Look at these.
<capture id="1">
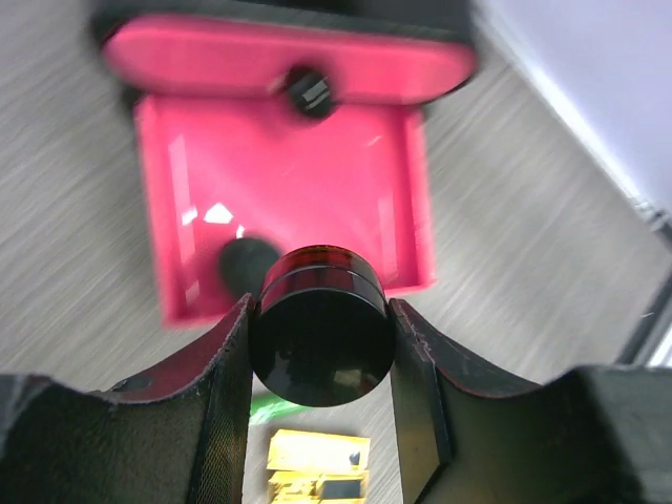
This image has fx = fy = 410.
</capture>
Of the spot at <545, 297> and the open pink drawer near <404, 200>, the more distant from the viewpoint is the spot at <545, 297>.
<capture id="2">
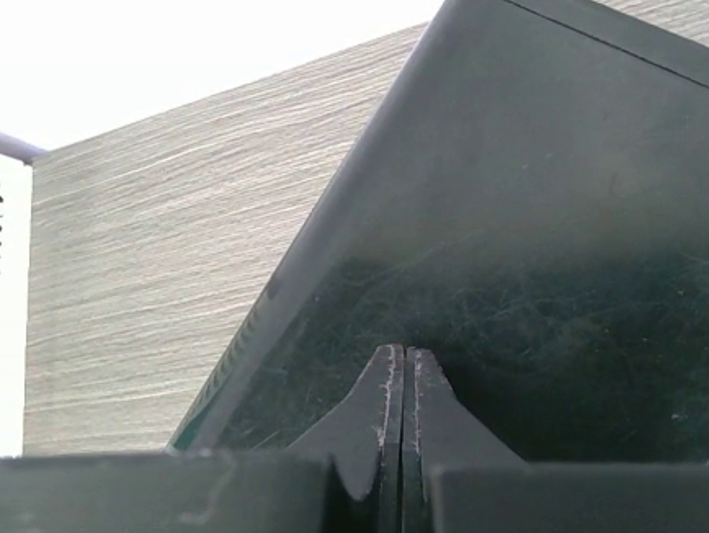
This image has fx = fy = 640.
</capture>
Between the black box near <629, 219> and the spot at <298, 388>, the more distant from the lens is the spot at <298, 388>.
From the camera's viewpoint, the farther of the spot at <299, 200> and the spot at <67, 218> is the spot at <67, 218>.
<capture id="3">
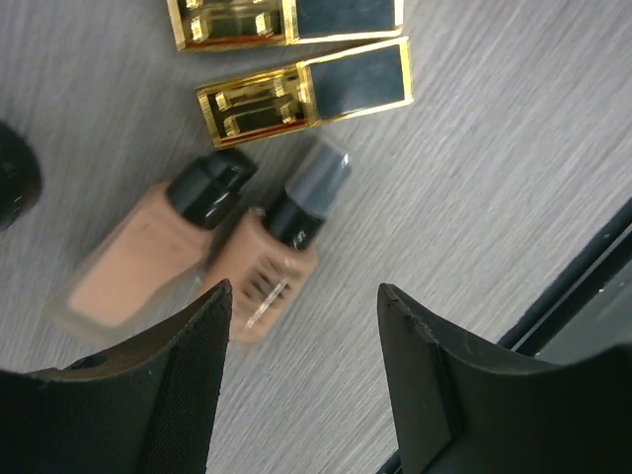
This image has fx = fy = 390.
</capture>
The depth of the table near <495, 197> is 7.4 in.
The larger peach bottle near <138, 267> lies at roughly 5.8 in from the camera.
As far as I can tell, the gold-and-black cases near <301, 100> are 5.4 in from the camera.
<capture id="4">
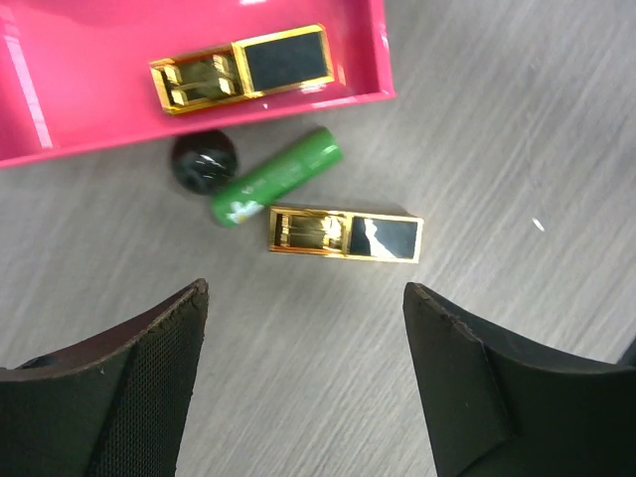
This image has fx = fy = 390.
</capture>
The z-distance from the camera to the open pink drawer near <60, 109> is 7.4 in.
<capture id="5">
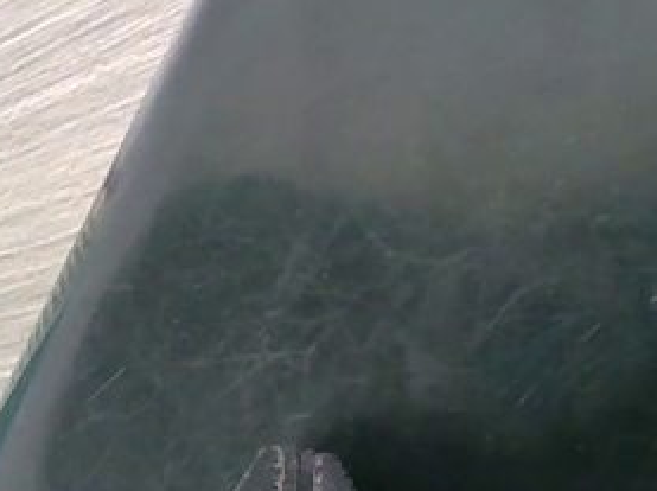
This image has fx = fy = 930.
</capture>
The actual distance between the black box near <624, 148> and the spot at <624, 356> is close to 1.2 in.
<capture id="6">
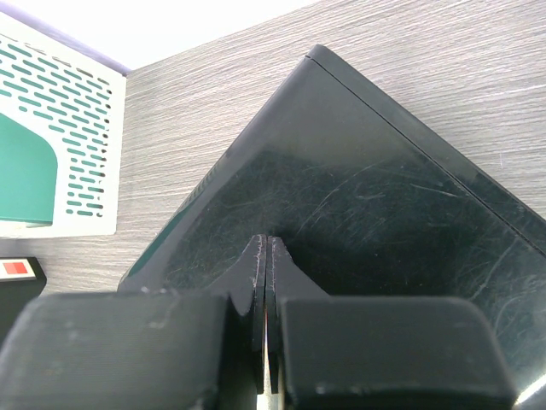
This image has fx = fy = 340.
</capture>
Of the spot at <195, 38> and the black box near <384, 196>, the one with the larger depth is the spot at <195, 38>.
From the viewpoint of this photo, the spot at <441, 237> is 4.7 in away.
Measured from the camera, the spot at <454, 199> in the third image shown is 7.4 in away.
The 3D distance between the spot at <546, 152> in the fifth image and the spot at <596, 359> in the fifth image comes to 1.2 in.
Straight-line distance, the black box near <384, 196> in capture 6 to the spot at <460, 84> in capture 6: 8.8 in.
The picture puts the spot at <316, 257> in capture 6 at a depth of 5.5 in.
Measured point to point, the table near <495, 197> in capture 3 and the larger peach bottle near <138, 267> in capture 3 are 6.4 in apart.
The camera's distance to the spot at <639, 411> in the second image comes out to 4.9 in.
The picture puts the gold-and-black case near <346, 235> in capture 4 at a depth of 7.5 in.
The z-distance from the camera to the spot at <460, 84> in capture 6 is 11.4 in.
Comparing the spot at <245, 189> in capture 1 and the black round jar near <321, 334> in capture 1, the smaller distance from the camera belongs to the black round jar near <321, 334> in capture 1.
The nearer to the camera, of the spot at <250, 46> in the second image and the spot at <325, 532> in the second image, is the spot at <325, 532> in the second image.
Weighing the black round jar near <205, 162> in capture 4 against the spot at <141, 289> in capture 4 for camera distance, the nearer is the black round jar near <205, 162> in capture 4.
